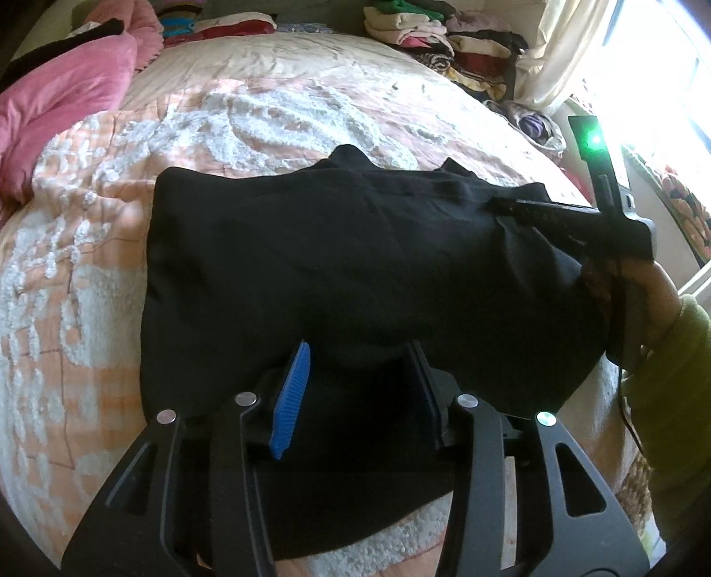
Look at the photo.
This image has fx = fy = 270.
Could you check which is nearer to the camera, the surface at [476, 247] or the surface at [379, 468]?
The surface at [379, 468].

Let me know the depth of the black garment at [338, 266].
Roughly 14.2 cm.

What is the direct line distance between the black garment at [338, 266] and the bed at [267, 116]?
Roughly 25.8 cm.

Q: distance between the surface at [326, 395] and the surface at [476, 247]?
Roughly 13.8 cm.

I want to know how far the bed at [267, 116] is from the camera.
Roughly 27.8 cm.

